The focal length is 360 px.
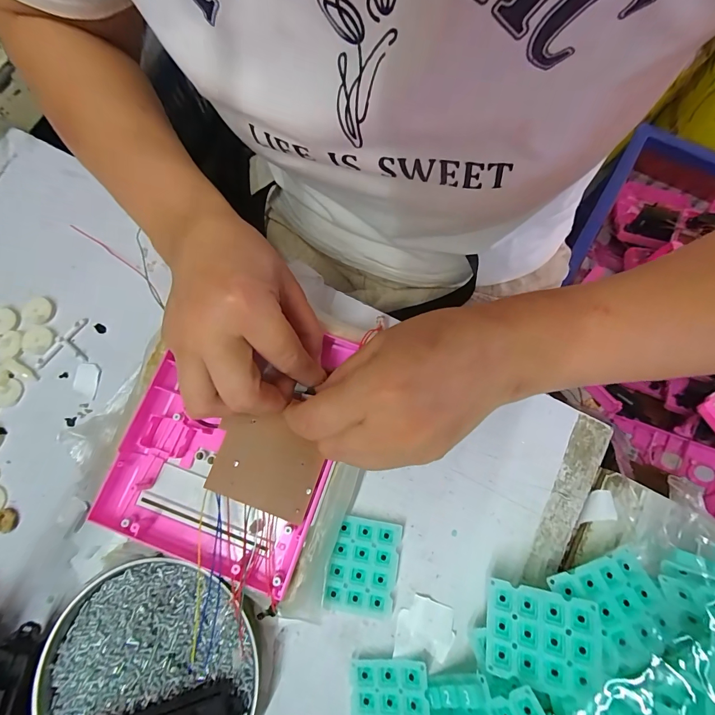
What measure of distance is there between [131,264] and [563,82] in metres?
0.325

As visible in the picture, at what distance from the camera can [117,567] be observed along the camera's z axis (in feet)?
0.779

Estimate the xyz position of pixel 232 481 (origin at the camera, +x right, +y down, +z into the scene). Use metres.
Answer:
(-0.080, 0.080, 0.230)

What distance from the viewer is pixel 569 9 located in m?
0.124

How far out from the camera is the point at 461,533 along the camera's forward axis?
0.256 m

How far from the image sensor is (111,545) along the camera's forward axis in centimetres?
25.6

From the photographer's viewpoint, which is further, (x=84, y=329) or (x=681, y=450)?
(x=681, y=450)

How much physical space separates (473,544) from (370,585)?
7.7 cm

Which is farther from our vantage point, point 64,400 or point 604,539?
point 64,400

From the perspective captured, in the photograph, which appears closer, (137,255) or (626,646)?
(626,646)

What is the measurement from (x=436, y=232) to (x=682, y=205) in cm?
69.7

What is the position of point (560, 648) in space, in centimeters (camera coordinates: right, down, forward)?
(11.5, 16.6, 20.4)

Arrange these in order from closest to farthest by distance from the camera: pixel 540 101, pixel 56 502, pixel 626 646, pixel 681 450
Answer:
pixel 540 101
pixel 626 646
pixel 56 502
pixel 681 450

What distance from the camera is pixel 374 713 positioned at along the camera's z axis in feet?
0.741

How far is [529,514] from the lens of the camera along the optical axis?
257 millimetres

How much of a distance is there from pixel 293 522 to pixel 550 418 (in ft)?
0.660

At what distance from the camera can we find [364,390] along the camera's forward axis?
0.548ft

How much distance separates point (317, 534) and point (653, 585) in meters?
0.206

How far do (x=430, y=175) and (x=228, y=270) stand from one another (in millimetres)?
123

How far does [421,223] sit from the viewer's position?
25.5 cm

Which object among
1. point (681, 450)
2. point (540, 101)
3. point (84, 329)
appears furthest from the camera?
point (681, 450)

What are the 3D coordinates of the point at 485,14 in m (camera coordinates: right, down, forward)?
(0.046, -0.122, 0.128)

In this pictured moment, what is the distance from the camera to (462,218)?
0.777ft
